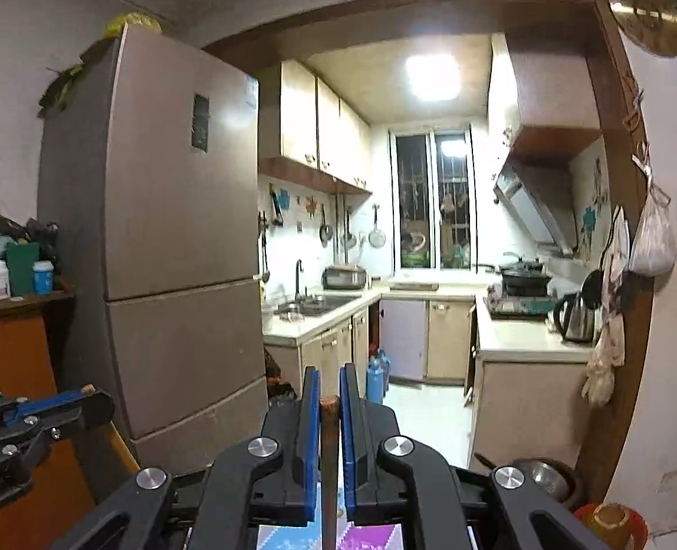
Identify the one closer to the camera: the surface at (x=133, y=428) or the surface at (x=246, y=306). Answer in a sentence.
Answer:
Of the surface at (x=246, y=306) and the surface at (x=133, y=428), the one nearer the lens is the surface at (x=133, y=428).
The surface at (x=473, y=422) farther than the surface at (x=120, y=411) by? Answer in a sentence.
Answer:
The distance from the camera to the surface at (x=473, y=422) exceeds that to the surface at (x=120, y=411) by 80.9 centimetres.
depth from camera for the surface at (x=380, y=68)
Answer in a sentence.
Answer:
The surface at (x=380, y=68) sits 210.1 centimetres from the camera.
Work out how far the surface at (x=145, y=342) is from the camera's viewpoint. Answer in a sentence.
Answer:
From the viewpoint of this photo, the surface at (x=145, y=342) is 77.2 centimetres away.
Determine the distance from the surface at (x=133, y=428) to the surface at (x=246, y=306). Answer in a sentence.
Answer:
Going straight from the surface at (x=133, y=428) to the surface at (x=246, y=306) covers 52.8 centimetres.
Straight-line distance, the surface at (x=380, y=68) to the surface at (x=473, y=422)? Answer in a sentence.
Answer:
The direct distance between the surface at (x=380, y=68) and the surface at (x=473, y=422) works out to 215.1 centimetres.
